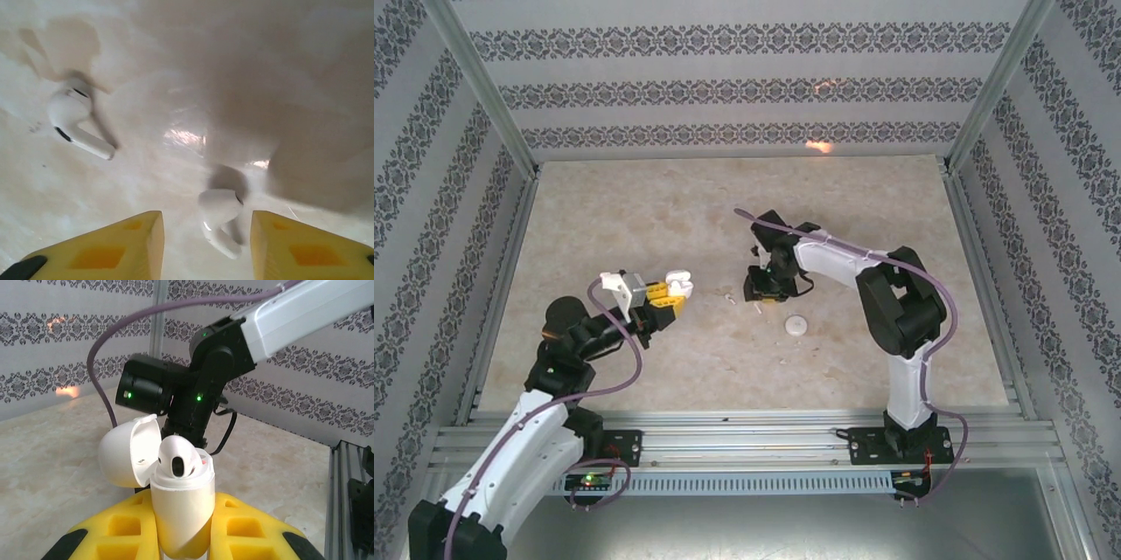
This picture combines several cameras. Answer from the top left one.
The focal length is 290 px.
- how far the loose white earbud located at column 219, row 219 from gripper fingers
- Roughly 0.4in.
